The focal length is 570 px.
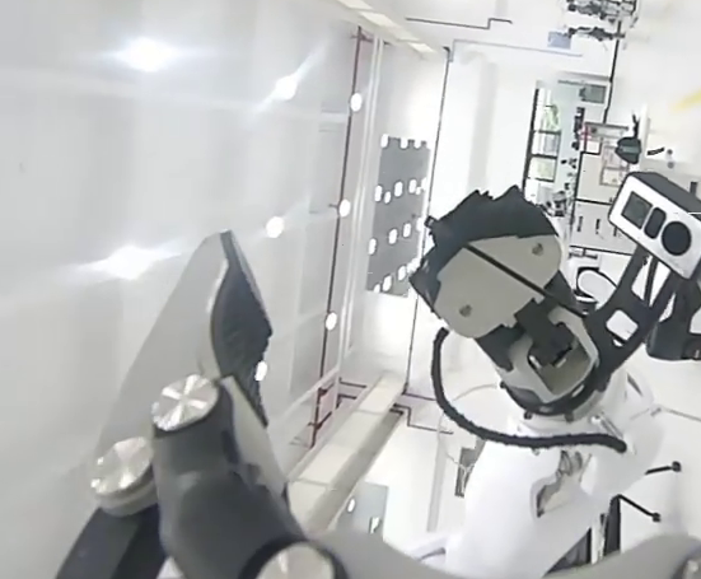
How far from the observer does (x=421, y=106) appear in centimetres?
732.2

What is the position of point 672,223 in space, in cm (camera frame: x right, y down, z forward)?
(16.7, -3.3, 26.4)

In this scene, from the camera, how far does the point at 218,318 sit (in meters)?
0.113

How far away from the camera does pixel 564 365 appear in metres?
0.274

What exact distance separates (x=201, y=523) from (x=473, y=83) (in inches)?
297.74

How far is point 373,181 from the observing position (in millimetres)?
7779

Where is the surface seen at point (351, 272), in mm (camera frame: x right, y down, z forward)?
(99, -277, 8137)

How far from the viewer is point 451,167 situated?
7.321m

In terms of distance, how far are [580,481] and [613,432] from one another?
0.081 metres

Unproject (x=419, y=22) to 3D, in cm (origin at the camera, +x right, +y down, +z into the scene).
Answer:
(87.3, -352.9, 709.5)

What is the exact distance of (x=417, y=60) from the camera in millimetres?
7209

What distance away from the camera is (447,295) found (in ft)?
0.771

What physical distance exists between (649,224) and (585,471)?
0.597 feet

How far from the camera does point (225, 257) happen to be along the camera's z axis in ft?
0.389

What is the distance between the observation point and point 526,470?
15.79 inches
